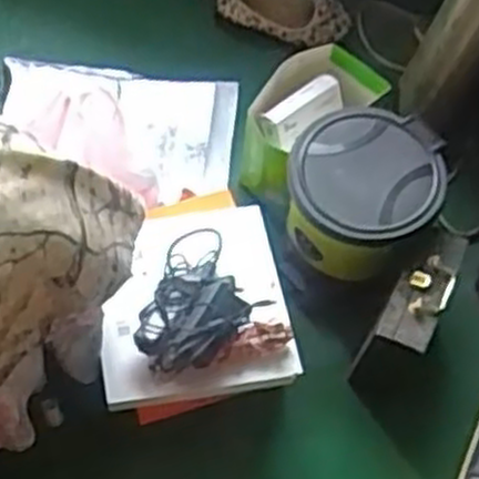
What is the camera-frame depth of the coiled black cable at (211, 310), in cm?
123.5
